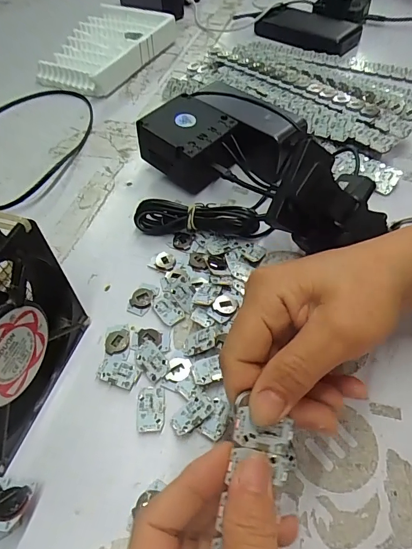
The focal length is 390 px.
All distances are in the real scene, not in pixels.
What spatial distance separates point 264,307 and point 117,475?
0.487 ft

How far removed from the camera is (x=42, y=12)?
773 mm

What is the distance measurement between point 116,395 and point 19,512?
0.08 m

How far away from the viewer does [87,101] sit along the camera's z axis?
532 millimetres

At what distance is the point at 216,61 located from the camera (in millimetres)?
531

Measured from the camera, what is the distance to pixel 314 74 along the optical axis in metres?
0.49

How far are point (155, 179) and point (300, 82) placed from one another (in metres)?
0.22

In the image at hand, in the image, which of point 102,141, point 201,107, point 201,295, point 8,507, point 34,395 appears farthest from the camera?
point 102,141

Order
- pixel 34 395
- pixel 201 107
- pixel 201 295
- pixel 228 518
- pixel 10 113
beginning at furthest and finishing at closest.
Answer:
1. pixel 10 113
2. pixel 201 107
3. pixel 201 295
4. pixel 34 395
5. pixel 228 518

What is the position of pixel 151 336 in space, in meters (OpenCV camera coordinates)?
(-0.042, 0.048, 0.299)

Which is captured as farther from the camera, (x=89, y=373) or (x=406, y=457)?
(x=89, y=373)

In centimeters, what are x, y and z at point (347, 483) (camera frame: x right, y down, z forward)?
(8.6, 12.7, 23.6)

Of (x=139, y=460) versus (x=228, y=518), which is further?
(x=139, y=460)

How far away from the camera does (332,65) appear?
0.55 m

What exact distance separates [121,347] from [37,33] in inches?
30.29

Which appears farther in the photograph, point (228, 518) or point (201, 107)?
point (201, 107)

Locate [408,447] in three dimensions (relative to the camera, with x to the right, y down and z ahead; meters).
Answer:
(0.128, 0.110, 0.246)

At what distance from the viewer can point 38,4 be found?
777 mm

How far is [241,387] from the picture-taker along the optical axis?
0.627ft

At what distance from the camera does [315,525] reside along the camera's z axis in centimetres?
22.4

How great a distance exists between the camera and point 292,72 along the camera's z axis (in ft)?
1.60

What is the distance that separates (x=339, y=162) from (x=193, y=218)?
170 millimetres

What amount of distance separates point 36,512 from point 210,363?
0.448 ft
